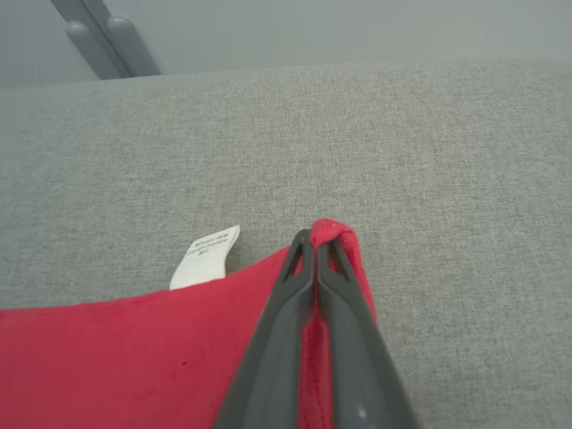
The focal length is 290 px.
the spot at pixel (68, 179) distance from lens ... 17.4 centimeters
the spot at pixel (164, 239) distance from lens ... 15.2 centimeters
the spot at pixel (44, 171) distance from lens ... 17.8 centimeters
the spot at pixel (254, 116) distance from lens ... 18.8 centimeters
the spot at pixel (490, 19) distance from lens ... 44.7 centimeters
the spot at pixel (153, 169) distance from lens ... 17.3 centimeters
